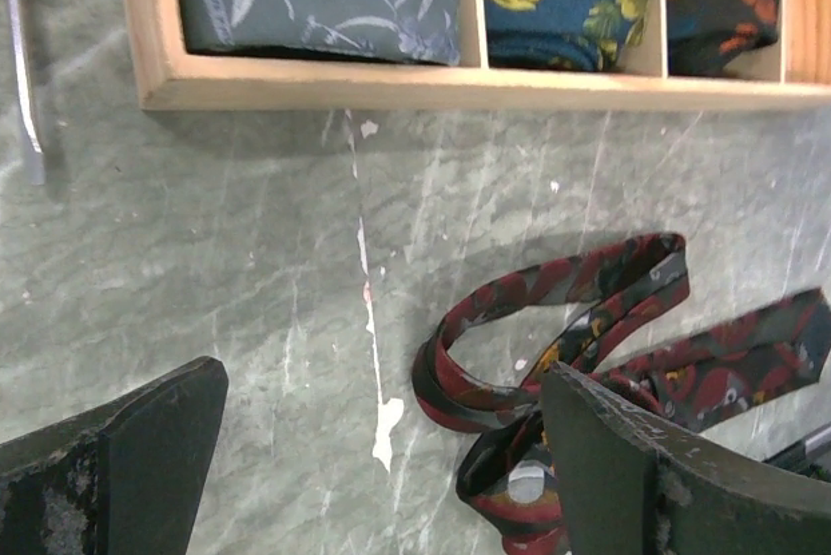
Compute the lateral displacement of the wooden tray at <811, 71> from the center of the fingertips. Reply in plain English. Compared with the fingertips, the wooden tray sits off to the side by 289 mm right.
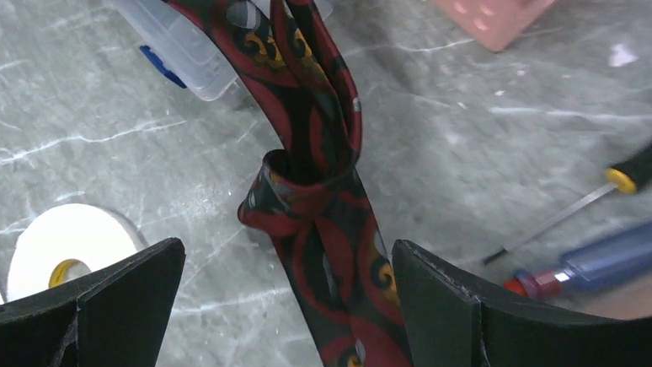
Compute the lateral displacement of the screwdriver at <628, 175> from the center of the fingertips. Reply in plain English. Compared with the fingertips, the screwdriver at <628, 175> sits off to the side by 167 mm right.
